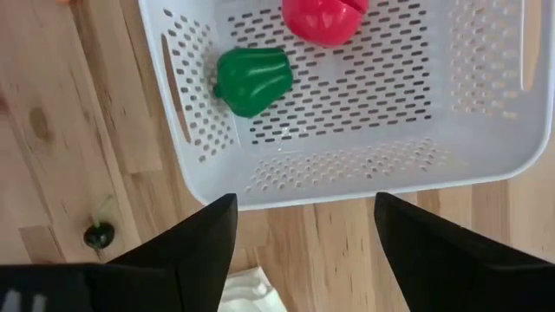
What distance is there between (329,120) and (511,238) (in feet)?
0.630

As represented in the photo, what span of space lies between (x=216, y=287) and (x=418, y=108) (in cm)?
20.3

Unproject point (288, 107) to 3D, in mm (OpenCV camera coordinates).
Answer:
(4, -41, 233)

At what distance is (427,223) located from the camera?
0.253 ft

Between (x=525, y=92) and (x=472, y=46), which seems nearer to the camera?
(x=525, y=92)

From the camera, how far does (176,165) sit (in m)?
0.257

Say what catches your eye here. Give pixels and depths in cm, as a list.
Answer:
- tupperware (348, 165): 20.0 cm
- red tomato (323, 20): 17.3 cm

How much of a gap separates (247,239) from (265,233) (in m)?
0.019

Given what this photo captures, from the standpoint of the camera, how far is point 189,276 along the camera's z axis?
0.212ft

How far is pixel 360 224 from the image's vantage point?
25.4cm

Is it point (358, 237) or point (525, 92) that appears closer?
point (525, 92)

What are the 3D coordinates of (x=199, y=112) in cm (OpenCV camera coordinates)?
(-5.6, -3.0, 18.8)

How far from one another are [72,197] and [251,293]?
200mm

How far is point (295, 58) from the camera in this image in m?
0.222

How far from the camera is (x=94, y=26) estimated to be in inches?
9.18

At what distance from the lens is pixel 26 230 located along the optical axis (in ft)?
0.957

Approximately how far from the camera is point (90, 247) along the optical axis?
0.950ft

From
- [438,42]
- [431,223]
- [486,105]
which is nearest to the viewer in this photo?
[431,223]
